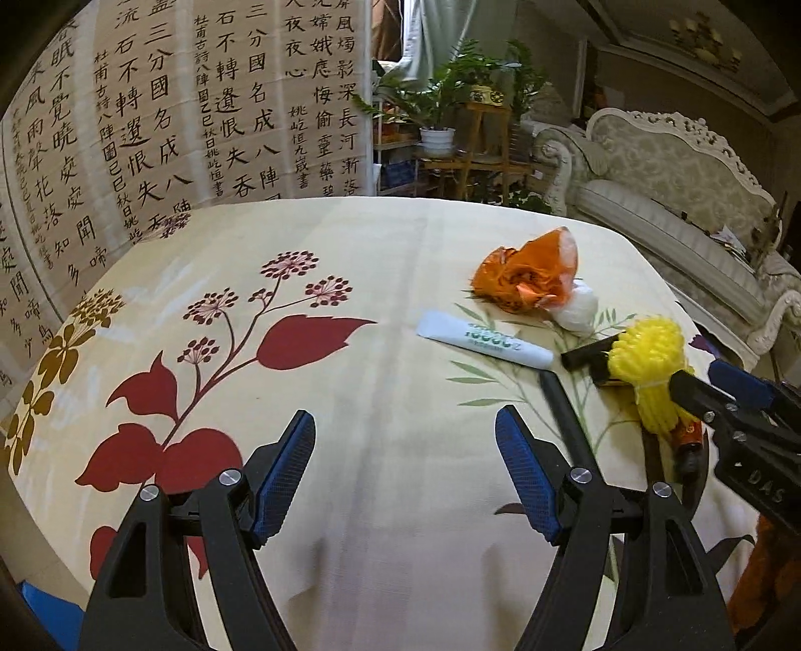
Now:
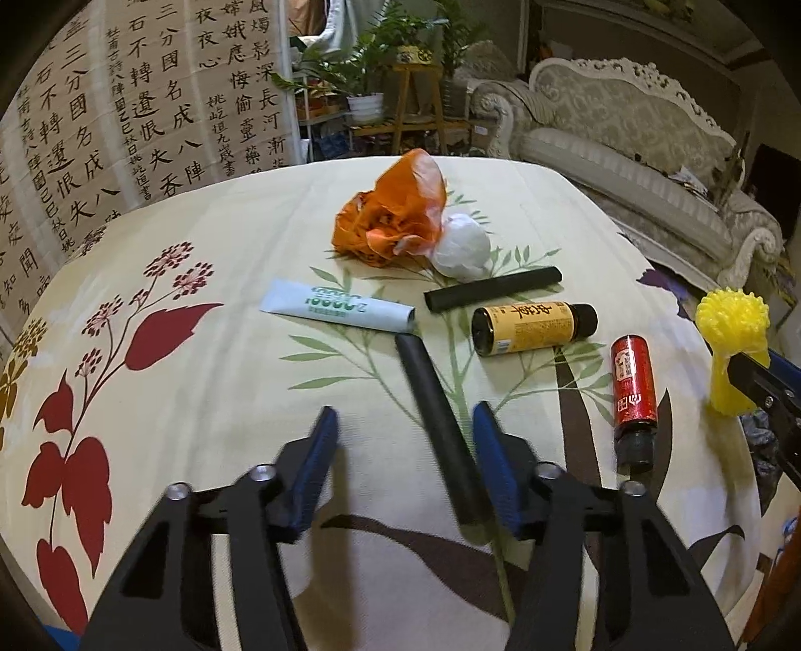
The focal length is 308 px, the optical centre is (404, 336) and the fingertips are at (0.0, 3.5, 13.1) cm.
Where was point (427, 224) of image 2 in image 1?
[562, 287]
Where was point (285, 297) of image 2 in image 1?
[441, 326]
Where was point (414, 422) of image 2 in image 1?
[557, 437]
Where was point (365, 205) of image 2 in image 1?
[508, 260]
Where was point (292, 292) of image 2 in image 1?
[447, 323]
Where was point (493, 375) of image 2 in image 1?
[601, 407]
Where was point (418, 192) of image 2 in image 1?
[559, 261]
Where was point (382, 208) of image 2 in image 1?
[527, 267]
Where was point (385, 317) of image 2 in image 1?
[535, 357]
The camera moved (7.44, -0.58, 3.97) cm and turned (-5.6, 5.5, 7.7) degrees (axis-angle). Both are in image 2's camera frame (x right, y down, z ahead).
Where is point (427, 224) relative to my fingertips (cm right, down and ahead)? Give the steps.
Match in image 1: (562, 287)
Lens distortion: too large to triangulate
Depth ≈ 16.6 cm
Right of the camera ≈ 1.3 cm
Down from the camera ≈ -6.4 cm
From the fingertips = (right, down, depth) − fingertips = (1.3, -6.4, 16.6) − (0.0, 3.5, 13.1) = (1.3, -9.9, 3.5) cm
Between the fingers? no
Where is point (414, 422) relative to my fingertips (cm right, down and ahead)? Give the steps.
Match in image 1: (557, 437)
Lens distortion: too large to triangulate
Depth ≈ 13.0 cm
Right of the camera = (x − centre x) × depth / focal length = (414 − 404) × 13.0 / 308 = 0.4 cm
Down from the camera = (y − centre y) × depth / focal length = (422 − 336) × 13.0 / 308 = 3.6 cm
From the fingertips = (right, down, depth) − fingertips = (0.4, 3.6, 13.0) − (0.0, 3.5, 13.1) = (0.4, 0.1, -0.1) cm
Between the fingers? yes
